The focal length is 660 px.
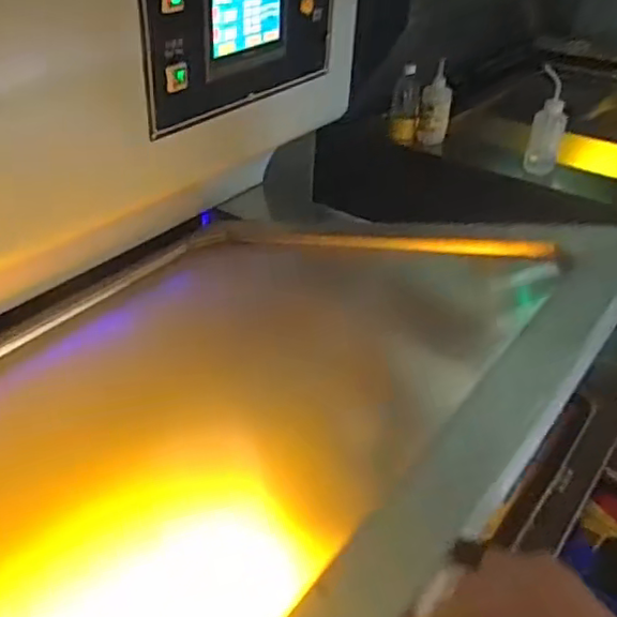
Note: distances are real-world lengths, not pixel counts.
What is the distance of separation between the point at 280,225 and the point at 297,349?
1.013 feet

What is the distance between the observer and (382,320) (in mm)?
1488

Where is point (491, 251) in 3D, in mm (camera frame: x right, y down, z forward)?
(333, -104, 1245)

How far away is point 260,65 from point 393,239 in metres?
0.499

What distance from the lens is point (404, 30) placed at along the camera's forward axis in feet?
5.920

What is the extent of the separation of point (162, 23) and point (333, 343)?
88.4 cm

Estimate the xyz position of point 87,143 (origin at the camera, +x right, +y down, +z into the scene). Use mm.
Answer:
(-298, -222, 881)

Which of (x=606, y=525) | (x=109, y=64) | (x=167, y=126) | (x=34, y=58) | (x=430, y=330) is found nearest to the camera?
(x=34, y=58)

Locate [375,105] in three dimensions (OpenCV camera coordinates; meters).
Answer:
(0.200, -0.613, 2.041)

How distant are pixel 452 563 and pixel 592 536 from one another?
4.882 feet

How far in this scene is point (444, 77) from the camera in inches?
70.13

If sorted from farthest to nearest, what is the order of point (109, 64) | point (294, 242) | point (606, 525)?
point (606, 525)
point (294, 242)
point (109, 64)

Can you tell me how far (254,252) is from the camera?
5.377 ft

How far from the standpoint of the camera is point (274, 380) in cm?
167.9

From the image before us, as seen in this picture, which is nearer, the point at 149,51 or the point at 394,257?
the point at 149,51

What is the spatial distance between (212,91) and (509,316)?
674 mm

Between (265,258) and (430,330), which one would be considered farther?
(265,258)

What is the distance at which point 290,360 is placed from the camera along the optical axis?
65.24 inches

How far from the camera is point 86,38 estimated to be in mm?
809

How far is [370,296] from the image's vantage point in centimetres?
150.4

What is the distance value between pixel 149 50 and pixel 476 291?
0.746m

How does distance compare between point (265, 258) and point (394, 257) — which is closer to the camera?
point (394, 257)

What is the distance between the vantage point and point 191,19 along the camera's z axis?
0.914 metres
